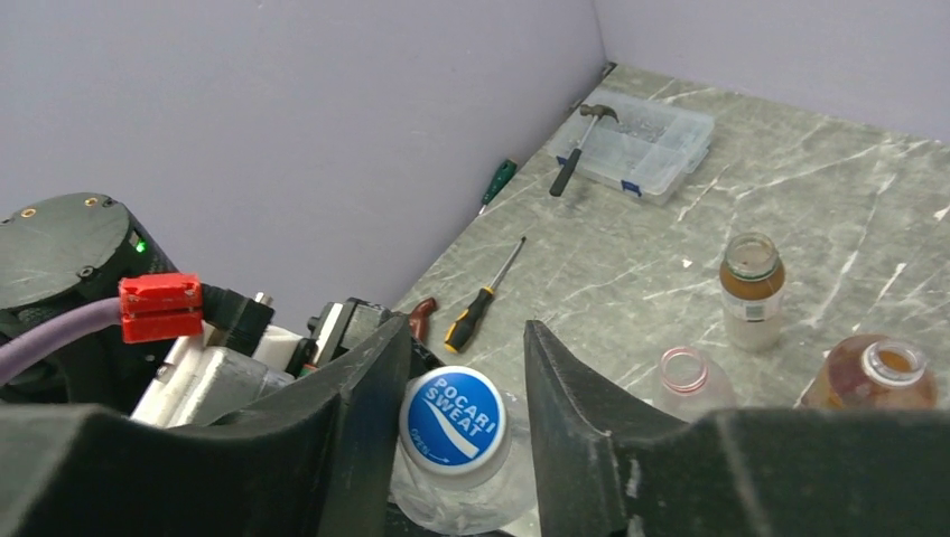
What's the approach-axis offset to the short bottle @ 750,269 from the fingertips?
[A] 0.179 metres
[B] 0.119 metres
[A] 0.179 metres
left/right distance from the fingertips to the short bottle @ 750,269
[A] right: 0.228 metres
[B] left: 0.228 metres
[A] right: 0.228 metres
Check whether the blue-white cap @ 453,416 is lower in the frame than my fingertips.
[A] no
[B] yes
[B] yes
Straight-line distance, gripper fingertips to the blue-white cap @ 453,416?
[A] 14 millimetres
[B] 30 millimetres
[B] 30 millimetres
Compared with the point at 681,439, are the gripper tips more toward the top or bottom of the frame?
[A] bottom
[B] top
[B] top
